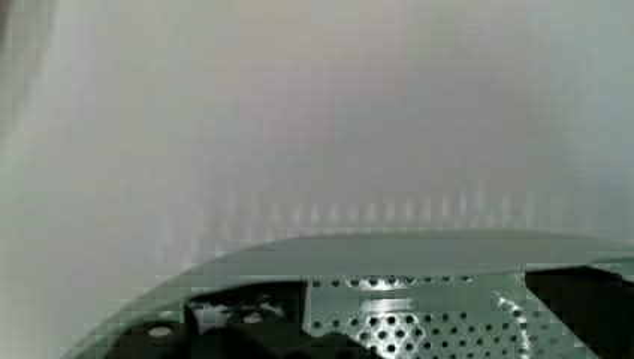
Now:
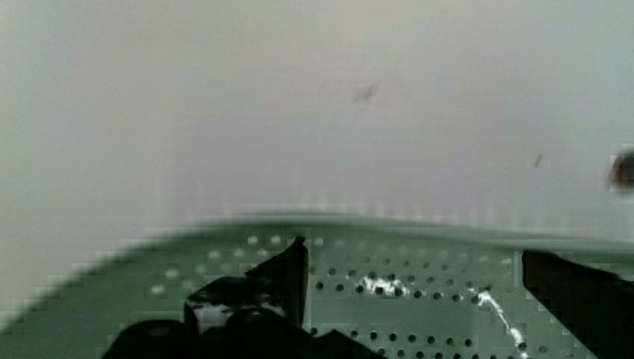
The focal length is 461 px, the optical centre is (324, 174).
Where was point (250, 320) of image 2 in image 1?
on the gripper
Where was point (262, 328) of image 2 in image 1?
on the gripper
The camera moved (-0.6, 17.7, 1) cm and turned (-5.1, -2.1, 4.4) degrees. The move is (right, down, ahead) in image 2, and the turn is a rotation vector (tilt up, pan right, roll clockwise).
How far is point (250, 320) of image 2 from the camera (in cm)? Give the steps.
In image 1: it moves with the camera, so can't triangulate
Estimated depth ≈ 10.0 cm
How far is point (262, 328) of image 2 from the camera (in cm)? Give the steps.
In image 1: it moves with the camera, so can't triangulate
Estimated depth ≈ 9.8 cm
